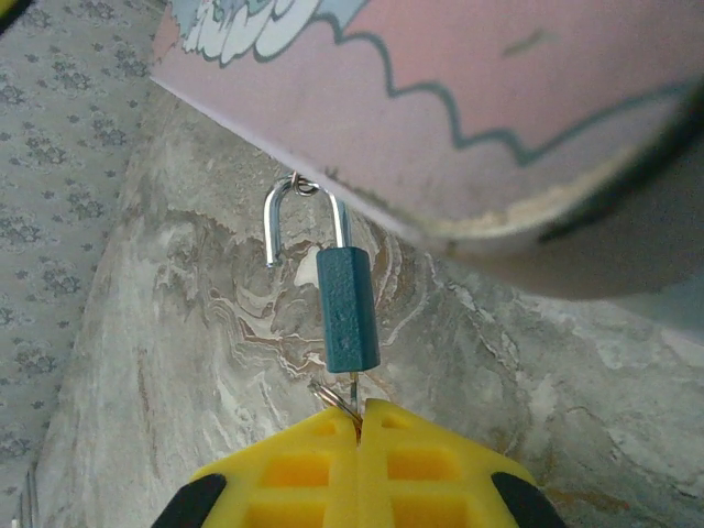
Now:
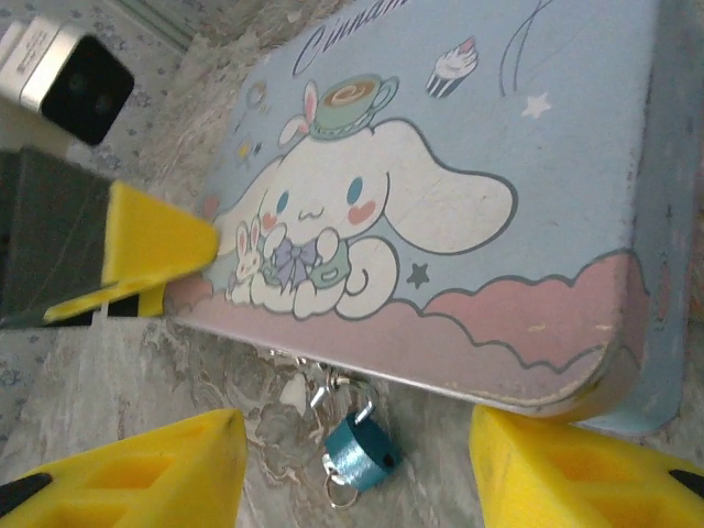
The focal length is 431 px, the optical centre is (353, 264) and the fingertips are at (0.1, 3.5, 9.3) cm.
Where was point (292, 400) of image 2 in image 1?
[308, 278]
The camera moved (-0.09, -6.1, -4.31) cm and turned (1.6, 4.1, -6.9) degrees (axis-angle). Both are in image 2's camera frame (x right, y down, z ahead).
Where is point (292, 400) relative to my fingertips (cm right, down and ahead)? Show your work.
Match in image 1: (308, 278)
Lens distortion: small
Corrected for the turn = (308, 278) rotated by (-1.6, -4.1, 6.9) degrees = (274, 283)
Parallax in y = 283 - 400 = -117 px
Pixels from centre = 283 - 264 = 19 px
Depth = (focal length * move down - pixels from centre * move ahead) / parallax = (431 * (-6.1) - 19 * (-4.31)) / (-117) = (-2629.1 - (-81.89)) / (-117) = -2547.21 / (-117) = 21.8 cm
Right of the camera = (x - centre x) * depth / focal length = (292 - 353) * 21.8 / 431 = -3.1 cm
Down from the camera = (y - centre y) * depth / focal length = (400 - 264) * 21.8 / 431 = 6.9 cm
Offset = (right, down, depth) - fingertips = (-3.1, 6.9, 21.8) - (0.1, 3.5, 9.3) = (-3.2, 3.4, 12.5) cm
Between the fingers? no
